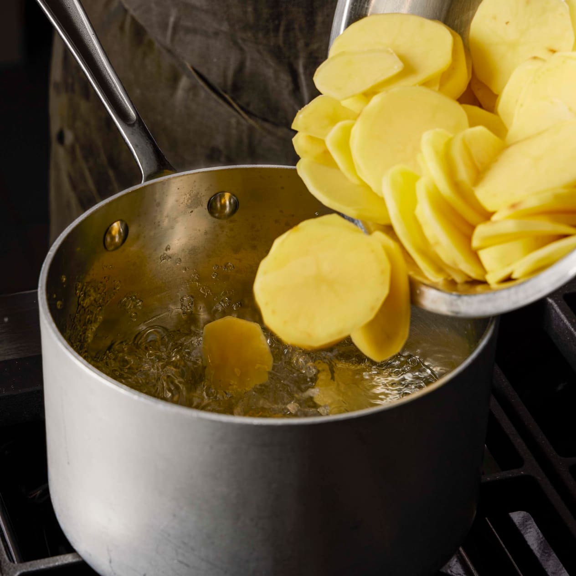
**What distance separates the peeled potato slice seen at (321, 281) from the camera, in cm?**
About 53.4 centimetres

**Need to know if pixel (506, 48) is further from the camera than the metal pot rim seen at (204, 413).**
Yes

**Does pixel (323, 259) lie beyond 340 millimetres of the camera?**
Yes

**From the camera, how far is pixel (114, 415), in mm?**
About 463 millimetres

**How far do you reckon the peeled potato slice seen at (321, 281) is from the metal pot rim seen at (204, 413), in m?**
About 0.113 metres

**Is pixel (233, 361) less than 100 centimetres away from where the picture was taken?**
Yes

